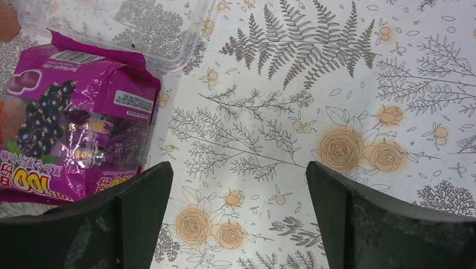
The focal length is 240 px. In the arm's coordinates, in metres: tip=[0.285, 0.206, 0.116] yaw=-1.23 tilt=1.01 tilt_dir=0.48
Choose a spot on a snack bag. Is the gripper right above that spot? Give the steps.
Snack bag: at (83, 91)
Spot straight below the gripper: (261, 166)
Error right in the picture ≈ -0.144 m
Error up in the picture ≈ 0.065 m
Picture right, in the arm's axes = (cos(yaw), sin(yaw)) = (cos(-1.23), sin(-1.23)) = (0.334, -0.942)
Picture up, in the arm's axes = (-sin(yaw), cos(yaw)) = (0.942, 0.334)
Move = error right × picture right + error up × picture up = -0.144 × (0.334, -0.942) + 0.065 × (0.942, 0.334) = (0.013, 0.157) m
Target = tip + move = (0.285, 0.206) + (0.013, 0.157) = (0.298, 0.363) m
Distance to move = √(0.013² + 0.157²) = 0.158 m
Lined up (within 0.02 m)? 0.158 ≥ 0.02, so no
